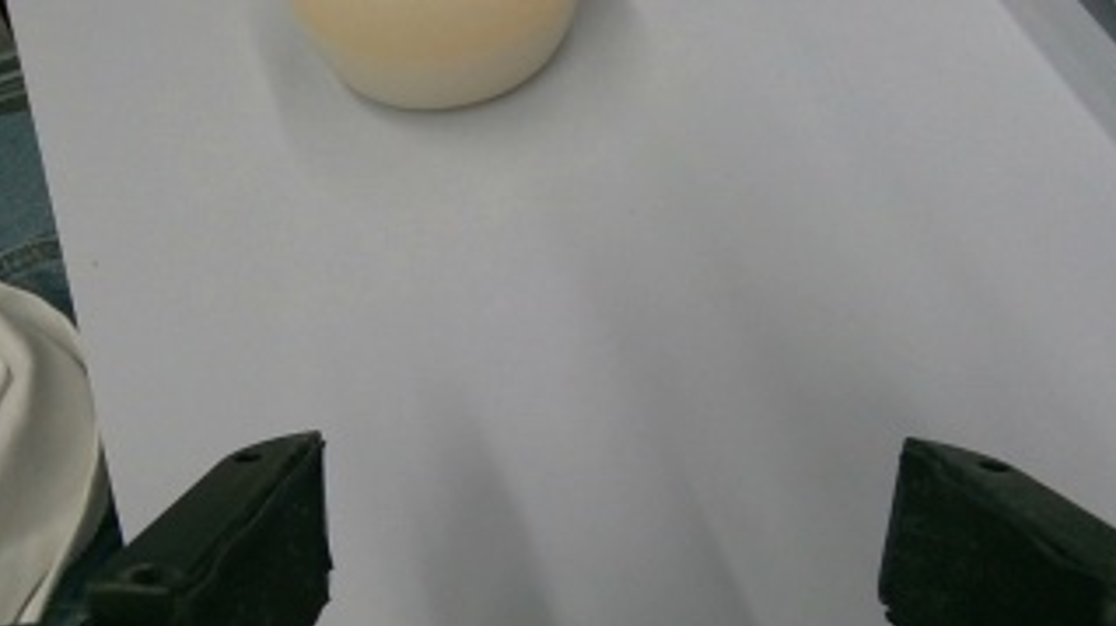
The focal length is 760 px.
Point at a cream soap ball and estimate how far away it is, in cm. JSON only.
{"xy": [425, 54], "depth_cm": 15.3}
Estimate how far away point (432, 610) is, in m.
0.134
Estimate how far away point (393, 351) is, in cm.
15.3
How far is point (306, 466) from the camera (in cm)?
8.2
